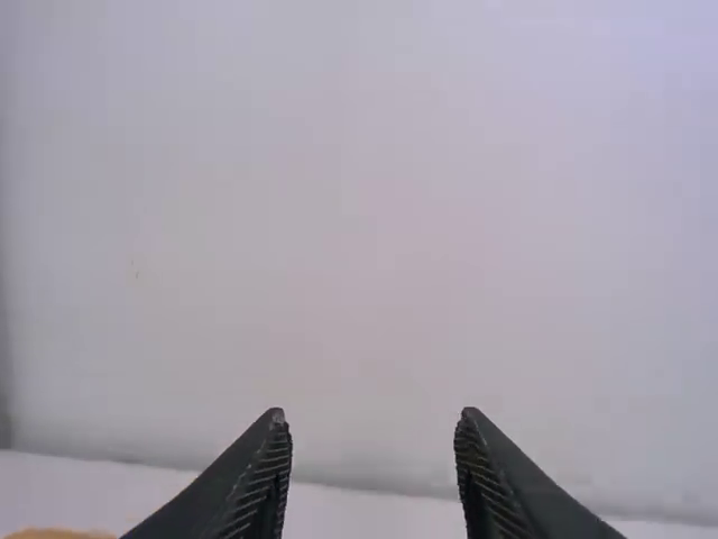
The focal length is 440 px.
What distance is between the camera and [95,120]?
0.528m

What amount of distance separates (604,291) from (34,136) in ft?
2.412

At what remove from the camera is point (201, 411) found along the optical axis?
0.602 meters

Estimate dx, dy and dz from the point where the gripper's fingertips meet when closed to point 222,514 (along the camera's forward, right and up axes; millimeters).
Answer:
(-35, -20, 2)

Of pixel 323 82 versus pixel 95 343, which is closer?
pixel 323 82

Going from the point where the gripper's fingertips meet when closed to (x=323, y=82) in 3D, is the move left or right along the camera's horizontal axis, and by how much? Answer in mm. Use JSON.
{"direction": "left", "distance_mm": 53}

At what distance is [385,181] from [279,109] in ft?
0.496

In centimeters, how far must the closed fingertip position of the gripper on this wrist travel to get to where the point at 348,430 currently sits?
53.8

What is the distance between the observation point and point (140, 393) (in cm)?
59.9

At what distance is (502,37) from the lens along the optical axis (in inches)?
19.51

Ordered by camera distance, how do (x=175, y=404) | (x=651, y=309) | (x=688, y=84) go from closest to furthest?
(x=688, y=84) → (x=651, y=309) → (x=175, y=404)

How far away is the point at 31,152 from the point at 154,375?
0.320m

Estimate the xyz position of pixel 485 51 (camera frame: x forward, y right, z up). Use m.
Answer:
(0.499, 0.134, 0.255)

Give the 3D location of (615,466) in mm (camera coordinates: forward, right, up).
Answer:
(600, 341, -267)

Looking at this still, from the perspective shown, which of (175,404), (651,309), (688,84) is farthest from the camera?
(175,404)

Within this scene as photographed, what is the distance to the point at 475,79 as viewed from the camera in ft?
1.659

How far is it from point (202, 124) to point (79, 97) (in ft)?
0.501

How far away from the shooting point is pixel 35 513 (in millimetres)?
502

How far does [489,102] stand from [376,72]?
5.39 inches

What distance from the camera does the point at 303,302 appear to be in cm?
56.4

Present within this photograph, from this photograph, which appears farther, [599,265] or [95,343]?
[95,343]

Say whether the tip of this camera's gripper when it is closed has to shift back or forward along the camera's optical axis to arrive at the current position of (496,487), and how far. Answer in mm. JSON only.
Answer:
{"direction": "back", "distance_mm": 23}

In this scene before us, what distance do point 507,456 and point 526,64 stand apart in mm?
533

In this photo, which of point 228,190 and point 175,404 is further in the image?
point 175,404

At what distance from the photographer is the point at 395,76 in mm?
508

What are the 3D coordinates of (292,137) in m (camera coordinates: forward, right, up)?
(0.525, -0.092, 0.163)

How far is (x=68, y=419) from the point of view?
0.611 meters
